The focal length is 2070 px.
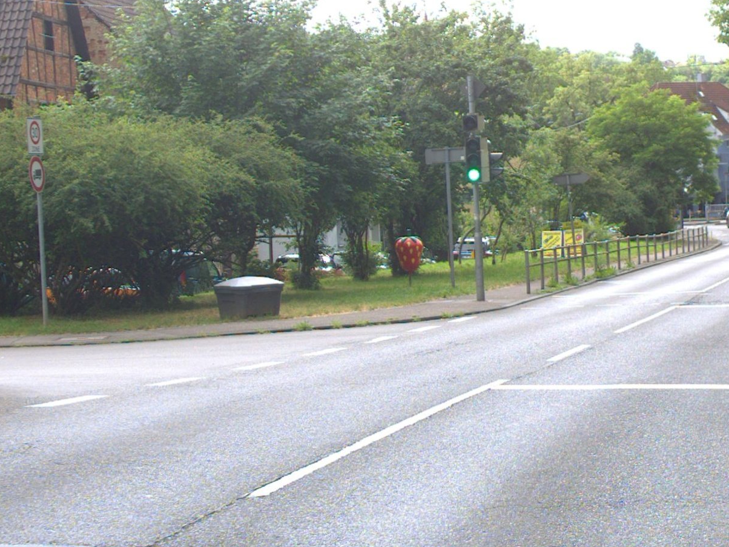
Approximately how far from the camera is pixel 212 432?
52.7ft

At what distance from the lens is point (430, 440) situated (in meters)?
15.4

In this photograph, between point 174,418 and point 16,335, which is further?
point 16,335

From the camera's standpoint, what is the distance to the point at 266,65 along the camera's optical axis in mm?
44721

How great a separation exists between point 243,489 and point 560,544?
2922 mm

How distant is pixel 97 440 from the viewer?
15358mm

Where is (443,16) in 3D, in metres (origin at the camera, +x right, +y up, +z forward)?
(2.13, 6.88, 55.91)

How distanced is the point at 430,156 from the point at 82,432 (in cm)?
3805

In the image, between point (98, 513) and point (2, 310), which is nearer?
point (98, 513)

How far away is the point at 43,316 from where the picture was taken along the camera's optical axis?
39690 mm

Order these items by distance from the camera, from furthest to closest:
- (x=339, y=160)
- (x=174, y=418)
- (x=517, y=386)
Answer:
(x=339, y=160)
(x=517, y=386)
(x=174, y=418)

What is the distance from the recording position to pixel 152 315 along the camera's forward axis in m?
39.1

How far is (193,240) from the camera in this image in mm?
36566

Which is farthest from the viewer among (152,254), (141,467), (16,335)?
(152,254)

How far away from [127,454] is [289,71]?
29.3 metres

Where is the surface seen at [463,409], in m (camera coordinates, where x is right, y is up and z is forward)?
(0.86, -1.18, 18.07)

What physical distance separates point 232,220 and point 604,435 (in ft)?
83.0

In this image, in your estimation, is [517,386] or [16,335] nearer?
[517,386]

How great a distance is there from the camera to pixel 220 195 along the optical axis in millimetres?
38180

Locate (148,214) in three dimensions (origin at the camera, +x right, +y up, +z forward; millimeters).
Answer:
(-3648, 993, 35086)

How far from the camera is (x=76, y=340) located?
111ft

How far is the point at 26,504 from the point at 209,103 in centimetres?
3196

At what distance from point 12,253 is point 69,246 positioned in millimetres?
1236
